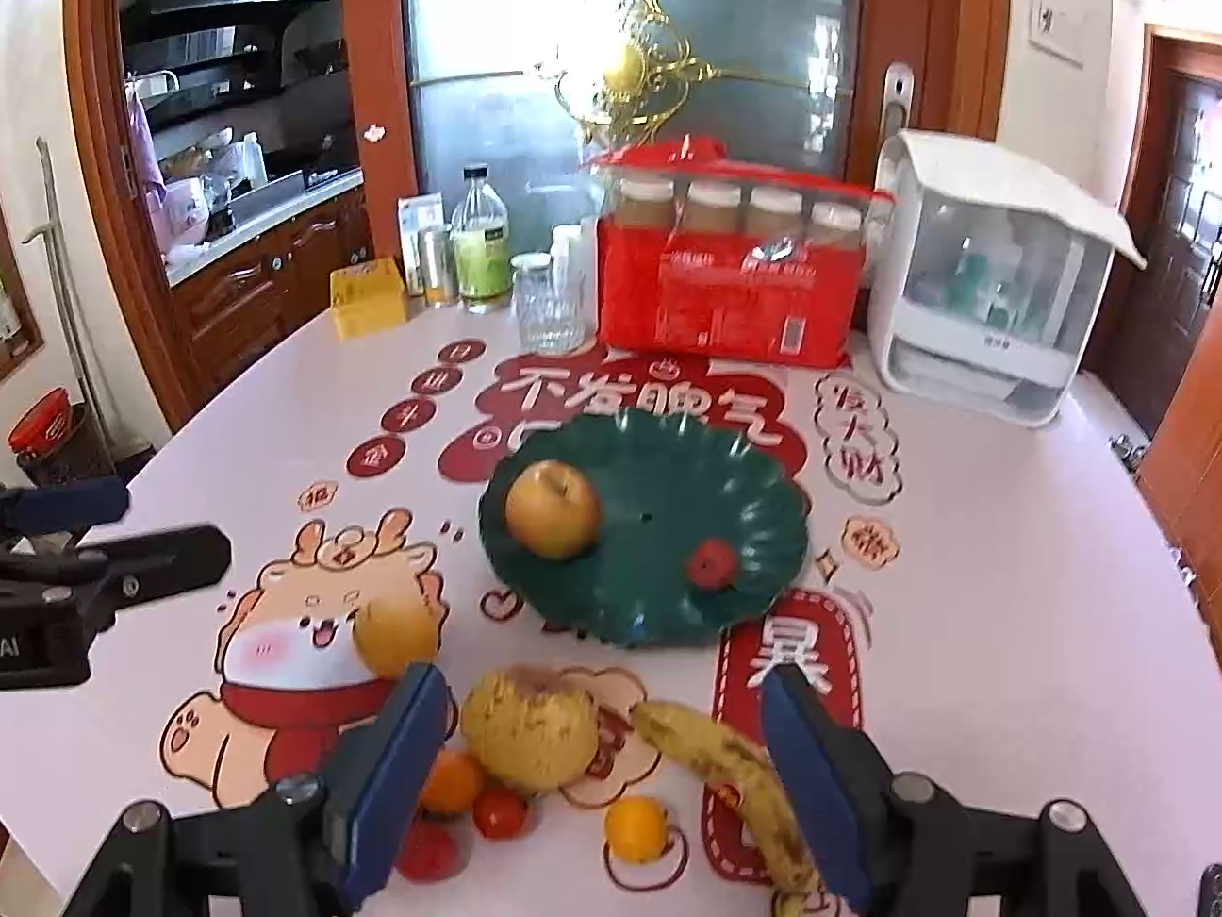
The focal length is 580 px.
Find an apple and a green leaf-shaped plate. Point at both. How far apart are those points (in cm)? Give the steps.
Apple: pixel (551, 503), depth ~ 37.4 cm
Green leaf-shaped plate: pixel (676, 481), depth ~ 45.9 cm
Gap in the image plane ~ 9.5 cm
Depth gap = 45.9 - 37.4 = 8.5 cm
Straight-line distance = sqrt(gap in the image plane**2 + depth gap**2) = sqrt(9.5**2 + 8.5**2) = 12.7 cm
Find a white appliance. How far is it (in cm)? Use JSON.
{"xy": [990, 264], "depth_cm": 45.9}
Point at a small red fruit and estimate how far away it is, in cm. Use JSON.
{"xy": [498, 813], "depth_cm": 26.0}
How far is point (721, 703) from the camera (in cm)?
33.1
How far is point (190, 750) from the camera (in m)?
0.288
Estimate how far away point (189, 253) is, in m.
1.080
